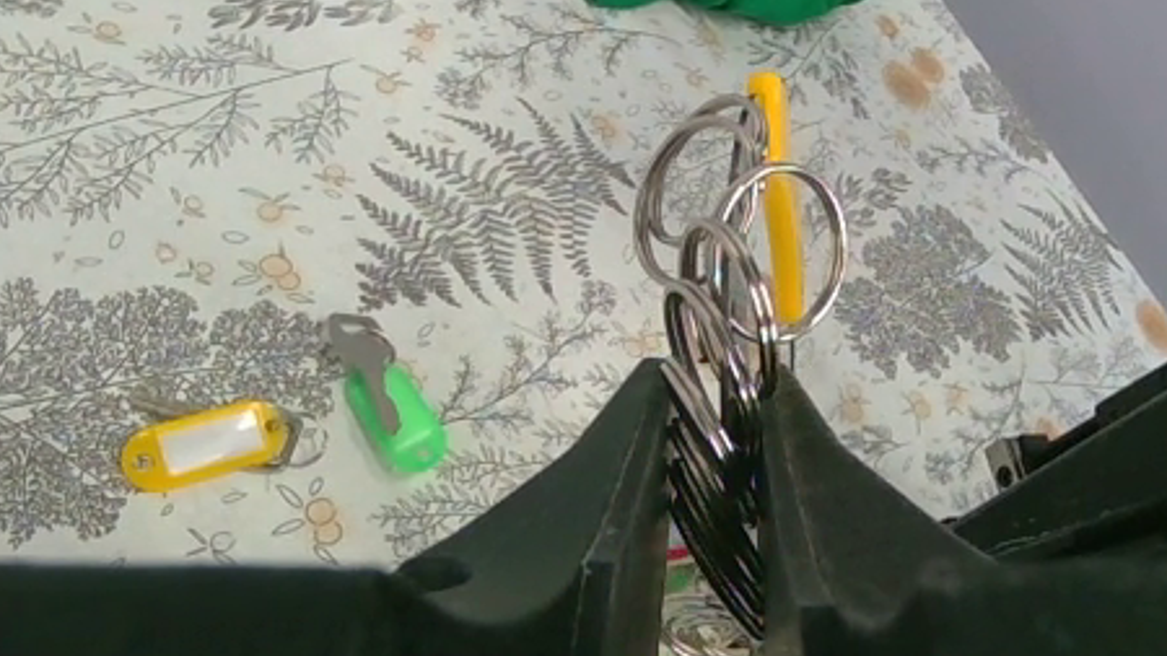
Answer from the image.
Operator: How much length does the green-tagged key @ (392,410) have?
Robot: Approx. 2.7 inches.
Operator: Is the yellow tag @ (242,436) more than 1.3 inches wide, edge to edge?
Robot: No.
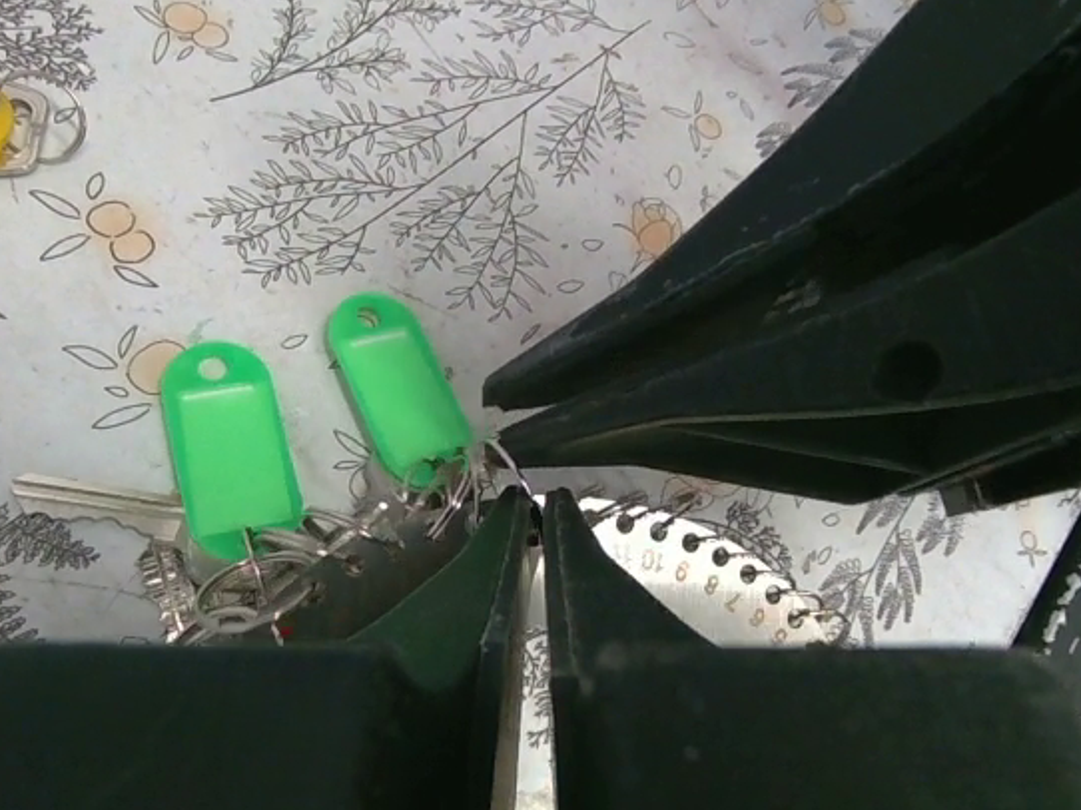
Operator: Is the green tag @ (226,437) more than 0.4 inches wide, edge to edge?
Robot: Yes.
